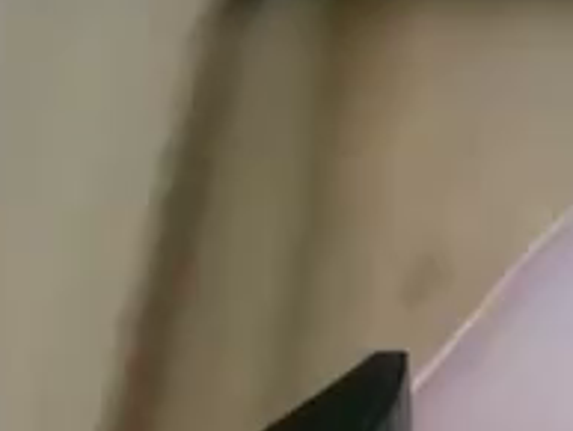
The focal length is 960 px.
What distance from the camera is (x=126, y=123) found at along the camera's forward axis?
335mm

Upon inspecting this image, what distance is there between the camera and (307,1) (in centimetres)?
40.5

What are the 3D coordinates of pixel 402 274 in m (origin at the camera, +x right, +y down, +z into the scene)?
(0.040, 0.020, 0.328)

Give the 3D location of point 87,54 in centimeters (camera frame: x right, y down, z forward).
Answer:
(-6.7, -5.6, 35.6)

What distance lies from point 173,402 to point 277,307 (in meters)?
0.045

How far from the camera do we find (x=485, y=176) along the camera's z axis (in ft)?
1.114

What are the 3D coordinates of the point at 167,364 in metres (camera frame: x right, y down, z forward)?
(-0.037, 0.049, 0.330)

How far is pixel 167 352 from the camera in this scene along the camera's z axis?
332 millimetres

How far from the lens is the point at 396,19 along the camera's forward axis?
1.274ft

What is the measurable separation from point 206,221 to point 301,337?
6.0 cm

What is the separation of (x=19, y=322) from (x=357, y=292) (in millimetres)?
104

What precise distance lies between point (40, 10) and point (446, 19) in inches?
5.98

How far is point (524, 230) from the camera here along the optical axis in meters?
0.324

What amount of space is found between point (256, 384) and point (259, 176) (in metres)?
0.082

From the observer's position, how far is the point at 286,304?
33.4cm

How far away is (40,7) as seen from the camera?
380mm

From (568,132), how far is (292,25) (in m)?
0.125

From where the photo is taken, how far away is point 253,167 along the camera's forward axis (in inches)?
14.44
